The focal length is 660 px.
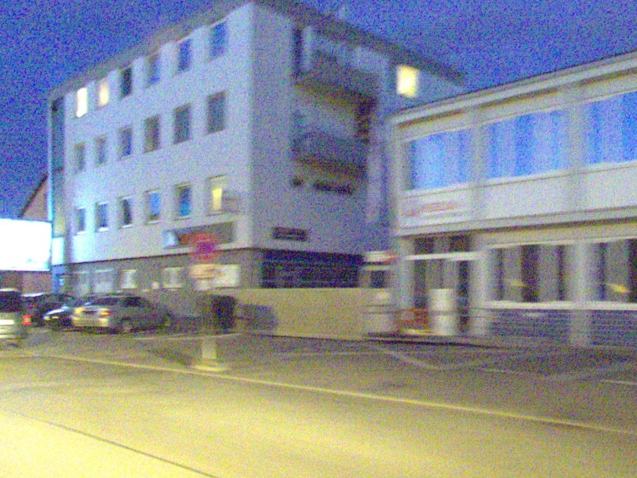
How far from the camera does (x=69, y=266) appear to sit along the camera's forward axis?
39405mm

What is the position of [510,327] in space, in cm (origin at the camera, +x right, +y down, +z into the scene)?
(513, 229, 1698)

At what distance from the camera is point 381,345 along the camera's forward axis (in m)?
17.3

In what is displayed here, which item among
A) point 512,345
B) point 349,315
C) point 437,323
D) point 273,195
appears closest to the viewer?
point 512,345

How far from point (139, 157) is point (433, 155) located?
1776 cm

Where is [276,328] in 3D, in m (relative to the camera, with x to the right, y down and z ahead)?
(-1.49, 3.20, 24.44)

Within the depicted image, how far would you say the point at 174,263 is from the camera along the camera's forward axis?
30.6m

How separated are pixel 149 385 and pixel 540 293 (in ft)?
41.4

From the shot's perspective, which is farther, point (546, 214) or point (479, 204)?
point (479, 204)

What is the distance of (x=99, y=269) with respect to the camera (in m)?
36.5

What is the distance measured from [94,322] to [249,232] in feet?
21.1

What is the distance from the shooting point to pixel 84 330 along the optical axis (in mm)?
26617

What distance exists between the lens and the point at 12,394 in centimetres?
1077

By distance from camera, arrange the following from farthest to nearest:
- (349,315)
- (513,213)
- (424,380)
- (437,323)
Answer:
(349,315) → (437,323) → (513,213) → (424,380)

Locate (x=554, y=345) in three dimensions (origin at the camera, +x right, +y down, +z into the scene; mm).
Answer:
(5813, 2540, 15459)

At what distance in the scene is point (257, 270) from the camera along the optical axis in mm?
26150

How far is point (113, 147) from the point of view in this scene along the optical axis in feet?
115

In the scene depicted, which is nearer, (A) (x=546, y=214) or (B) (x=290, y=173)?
(A) (x=546, y=214)

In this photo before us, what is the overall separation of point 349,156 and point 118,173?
12948mm

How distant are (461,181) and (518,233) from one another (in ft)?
7.57

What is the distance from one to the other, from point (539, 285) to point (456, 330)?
4669 mm

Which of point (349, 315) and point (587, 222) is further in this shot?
point (349, 315)

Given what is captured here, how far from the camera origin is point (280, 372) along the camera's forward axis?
13313 mm
